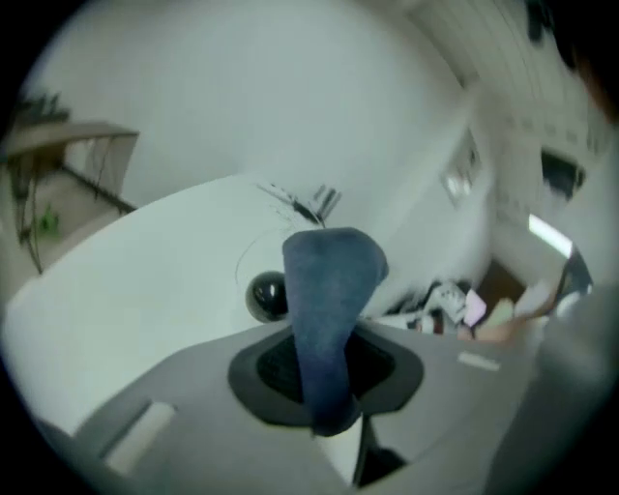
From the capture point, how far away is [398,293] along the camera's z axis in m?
1.362

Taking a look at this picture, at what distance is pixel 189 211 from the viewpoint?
306 millimetres

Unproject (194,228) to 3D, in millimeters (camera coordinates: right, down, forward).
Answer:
(-277, -40, 280)

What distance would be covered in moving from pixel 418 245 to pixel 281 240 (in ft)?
3.772

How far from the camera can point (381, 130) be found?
77.0 cm

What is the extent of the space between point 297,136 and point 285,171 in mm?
230

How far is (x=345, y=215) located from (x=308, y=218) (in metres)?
0.365

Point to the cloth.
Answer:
(329, 291)

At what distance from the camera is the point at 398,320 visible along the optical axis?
0.203 metres

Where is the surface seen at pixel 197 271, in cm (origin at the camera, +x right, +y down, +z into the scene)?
(-20.9, 4.5, 21.7)

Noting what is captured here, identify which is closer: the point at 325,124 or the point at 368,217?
the point at 325,124

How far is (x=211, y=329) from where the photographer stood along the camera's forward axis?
0.543 ft

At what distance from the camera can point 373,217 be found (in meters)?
1.078

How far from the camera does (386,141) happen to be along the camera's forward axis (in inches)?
31.88

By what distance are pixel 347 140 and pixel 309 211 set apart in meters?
0.539

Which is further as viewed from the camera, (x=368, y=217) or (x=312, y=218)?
(x=368, y=217)

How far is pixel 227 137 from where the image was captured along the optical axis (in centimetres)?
69.5

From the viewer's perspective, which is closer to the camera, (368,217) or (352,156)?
(352,156)
